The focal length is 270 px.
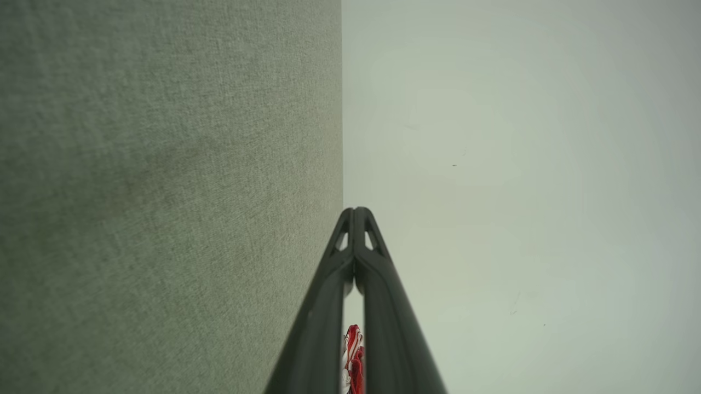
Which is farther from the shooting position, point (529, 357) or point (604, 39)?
point (529, 357)

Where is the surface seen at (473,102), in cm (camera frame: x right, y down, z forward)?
(16.9, -11.8, 35.7)

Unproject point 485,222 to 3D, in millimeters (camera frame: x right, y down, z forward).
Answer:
(205, 49, 398)

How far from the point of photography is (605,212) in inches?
14.50

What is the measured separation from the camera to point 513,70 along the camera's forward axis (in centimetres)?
33.7

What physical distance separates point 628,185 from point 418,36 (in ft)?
1.182

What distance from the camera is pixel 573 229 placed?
1.242 ft

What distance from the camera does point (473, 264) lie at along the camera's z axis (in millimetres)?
425

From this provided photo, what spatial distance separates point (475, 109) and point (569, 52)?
129mm

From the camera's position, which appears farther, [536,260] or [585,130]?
[536,260]

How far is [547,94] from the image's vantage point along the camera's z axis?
33.9 cm

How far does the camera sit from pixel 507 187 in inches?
14.67

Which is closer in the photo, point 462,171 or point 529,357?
point 462,171

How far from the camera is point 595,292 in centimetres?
40.8

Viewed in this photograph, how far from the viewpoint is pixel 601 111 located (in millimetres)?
326

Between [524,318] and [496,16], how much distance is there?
46.9cm

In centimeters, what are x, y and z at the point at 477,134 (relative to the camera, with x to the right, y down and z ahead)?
(17.8, -7.6, 36.6)

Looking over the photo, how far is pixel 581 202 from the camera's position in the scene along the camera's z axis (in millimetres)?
363

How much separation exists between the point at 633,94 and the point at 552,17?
149 mm

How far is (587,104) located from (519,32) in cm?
12.5

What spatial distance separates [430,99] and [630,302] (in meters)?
0.471
